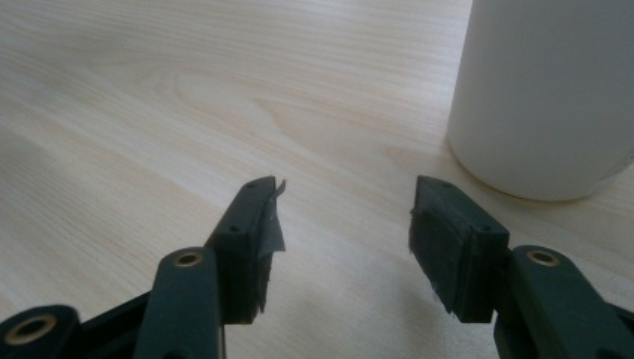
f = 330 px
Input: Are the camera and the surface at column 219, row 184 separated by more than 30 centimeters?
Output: No.
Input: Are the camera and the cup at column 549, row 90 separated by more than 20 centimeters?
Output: No.
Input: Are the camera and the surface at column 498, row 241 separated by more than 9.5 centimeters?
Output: No.
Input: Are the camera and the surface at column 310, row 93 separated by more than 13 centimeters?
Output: Yes.
